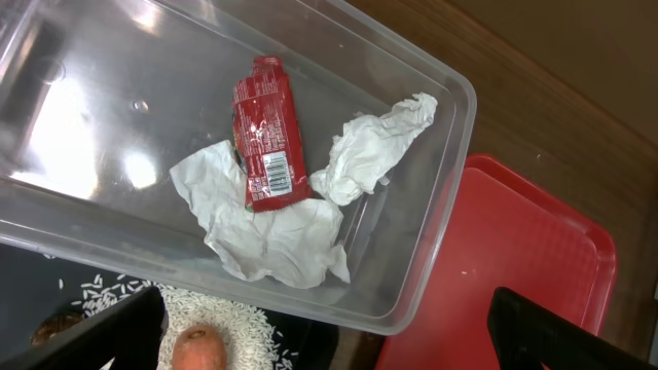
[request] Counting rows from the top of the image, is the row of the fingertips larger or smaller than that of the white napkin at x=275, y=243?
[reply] larger
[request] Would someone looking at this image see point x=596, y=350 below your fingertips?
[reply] yes
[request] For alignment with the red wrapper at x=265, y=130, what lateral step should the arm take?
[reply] left 4.7 centimetres
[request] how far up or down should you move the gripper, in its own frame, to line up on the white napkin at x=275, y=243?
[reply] down 8.2 centimetres
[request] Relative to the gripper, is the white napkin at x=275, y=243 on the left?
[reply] yes
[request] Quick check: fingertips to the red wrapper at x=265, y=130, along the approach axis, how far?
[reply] 17.1 centimetres
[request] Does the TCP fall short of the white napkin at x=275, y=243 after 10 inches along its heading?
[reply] no
